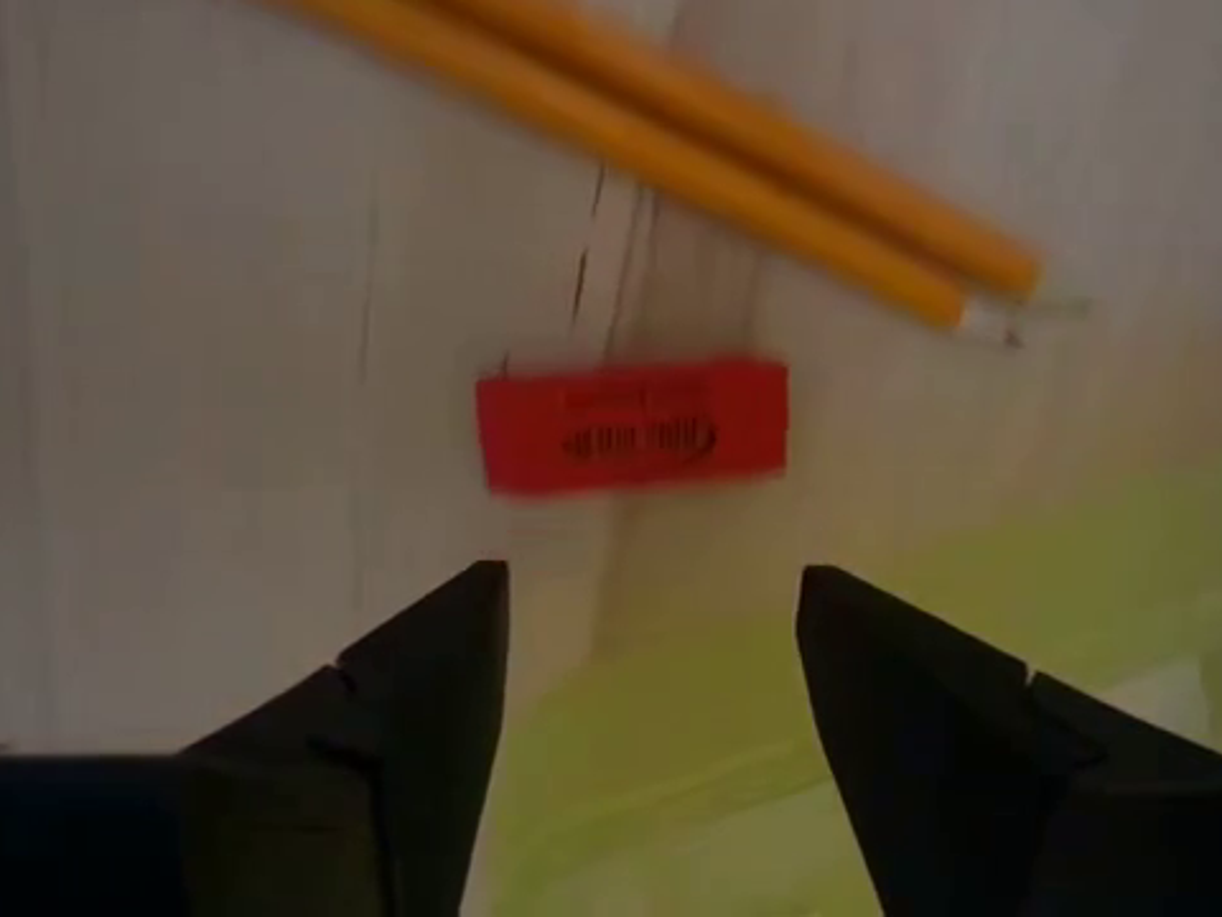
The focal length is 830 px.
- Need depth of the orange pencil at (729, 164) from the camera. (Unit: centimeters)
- 13.2 centimeters.
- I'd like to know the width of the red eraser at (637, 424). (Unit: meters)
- 0.022 meters.
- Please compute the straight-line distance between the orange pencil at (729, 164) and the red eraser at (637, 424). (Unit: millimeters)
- 44 millimeters.
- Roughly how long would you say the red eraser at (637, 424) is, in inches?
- 2.1 inches.
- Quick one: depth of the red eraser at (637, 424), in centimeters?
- 14.0 centimeters.
